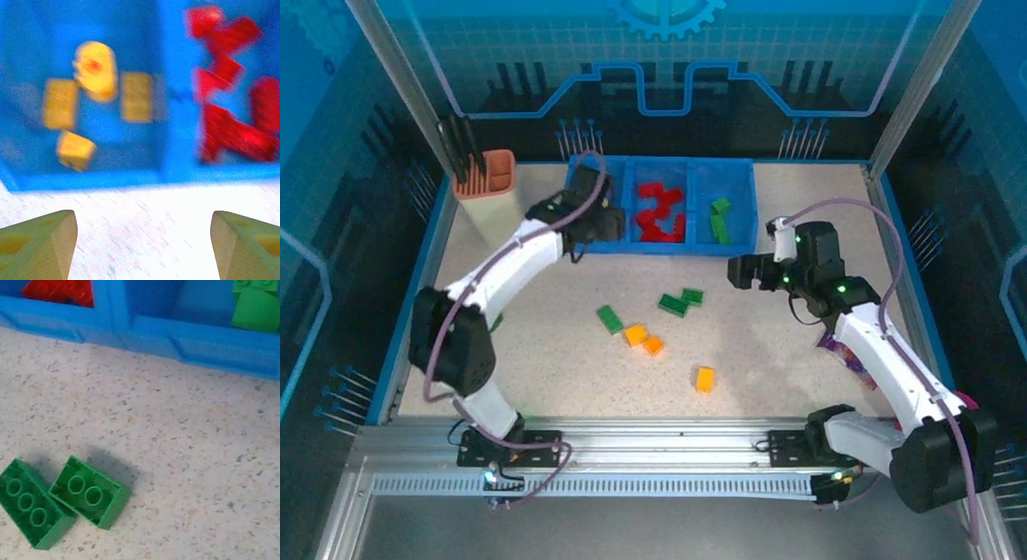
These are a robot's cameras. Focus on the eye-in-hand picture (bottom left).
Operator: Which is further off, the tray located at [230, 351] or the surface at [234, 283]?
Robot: The surface at [234, 283].
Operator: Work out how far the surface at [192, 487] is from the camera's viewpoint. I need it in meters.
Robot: 0.283 m.
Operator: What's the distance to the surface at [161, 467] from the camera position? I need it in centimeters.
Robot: 29.4 cm.
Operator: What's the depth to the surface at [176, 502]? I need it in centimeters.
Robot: 28.3 cm.
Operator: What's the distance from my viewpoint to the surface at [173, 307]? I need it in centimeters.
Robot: 32.7 cm.
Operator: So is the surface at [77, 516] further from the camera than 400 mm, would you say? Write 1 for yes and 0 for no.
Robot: 0
